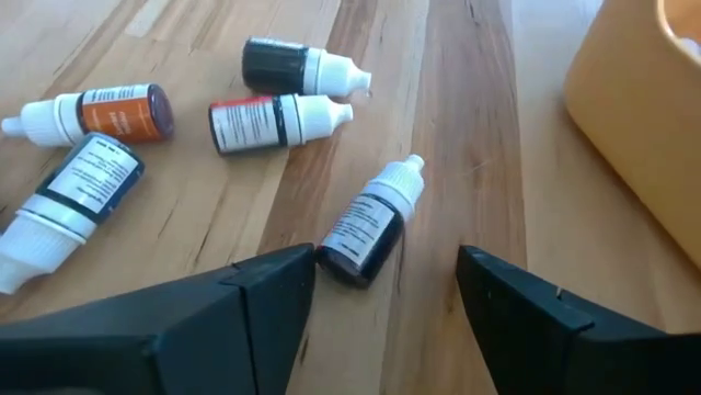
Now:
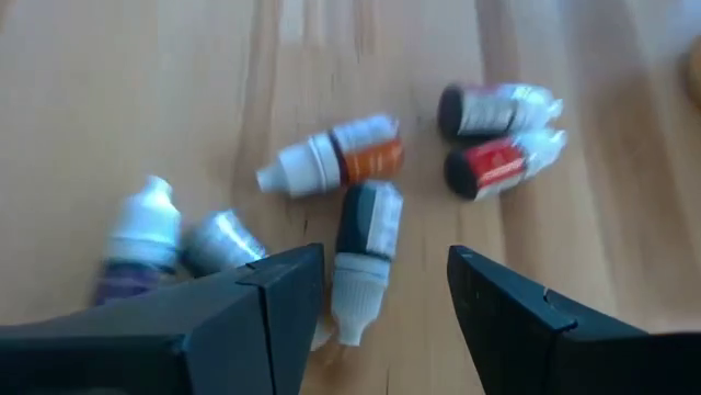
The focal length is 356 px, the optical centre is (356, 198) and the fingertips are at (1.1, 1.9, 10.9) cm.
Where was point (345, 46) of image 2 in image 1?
[184, 41]
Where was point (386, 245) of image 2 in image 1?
[72, 189]
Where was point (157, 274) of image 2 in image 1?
out of view
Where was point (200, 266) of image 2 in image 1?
out of view
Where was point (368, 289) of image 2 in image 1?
[28, 229]
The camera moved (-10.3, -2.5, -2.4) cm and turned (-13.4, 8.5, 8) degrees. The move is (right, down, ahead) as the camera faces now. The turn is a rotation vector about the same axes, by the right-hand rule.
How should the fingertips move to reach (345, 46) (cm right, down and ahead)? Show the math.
Same point in image 1: (184, 41)
Lens distortion: small
With the camera's turn undone = (184, 41) rotated by (13.4, -8.5, -8) degrees = (47, -58)
Parallax in x = 47 - 345 = -298 px
Pixels from centre = 47 - 356 = -309 px
Depth = (focal length × move right - pixels from centre × move ahead) / parallax = (356 × (-10.3) - (-309) × (-2.4)) / (-298) = (-3666.8 - 741.6) / (-298) = -4408.4 / (-298) = 14.8 cm
Right of the camera = (x - centre x) × depth / focal length = (345 - 356) × 14.8 / 356 = -0.5 cm
Down from the camera = (y - centre y) × depth / focal length = (46 - 198) × 14.8 / 356 = -6.3 cm
Offset = (right, down, depth) - fingertips = (-0.5, -6.3, 14.8) - (1.1, 1.9, 10.9) = (-1.6, -8.2, 3.9) cm
Between the fingers? no
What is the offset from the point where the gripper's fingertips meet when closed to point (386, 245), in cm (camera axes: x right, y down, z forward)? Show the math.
Same point in image 1: (72, 189)
Lens distortion: small
With the camera's turn undone = (72, 189) rotated by (13.4, -8.5, -8) degrees = (-39, 148)
Parallax in x = -39 - 386 = -425 px
Pixels from centre = -39 - 356 = -395 px
Depth = (focal length × move right - pixels from centre × move ahead) / parallax = (356 × (-10.3) - (-395) × (-2.4)) / (-425) = (-3666.8 - 948) / (-425) = -4614.8 / (-425) = 10.9 cm
Right of the camera = (x - centre x) × depth / focal length = (386 - 356) × 10.9 / 356 = 0.9 cm
Down from the camera = (y - centre y) × depth / focal length = (245 - 198) × 10.9 / 356 = 1.4 cm
Offset = (right, down, depth) - fingertips = (0.9, 1.4, 10.9) - (1.1, 1.9, 10.9) = (-0.2, -0.5, 0.0) cm
Between the fingers? yes
